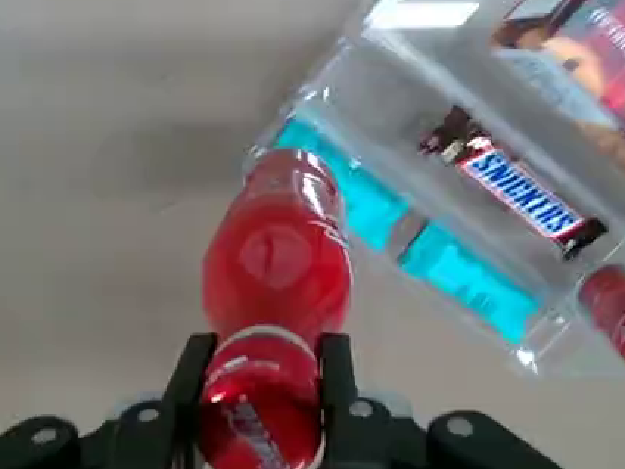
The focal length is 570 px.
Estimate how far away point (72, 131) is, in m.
0.489
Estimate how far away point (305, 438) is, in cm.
12.1
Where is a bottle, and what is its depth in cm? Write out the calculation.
Pixel: (277, 266)
Edges: (207, 315), (344, 318)
Size in the image = √((344 - 207)² + (318 - 315)²) = 137 px
Physical size ≈ 4.1 cm
Depth = focal length · physical size / size in the image = 570 · 4.1 / 137 = 17.1 cm
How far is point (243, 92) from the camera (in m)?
0.477
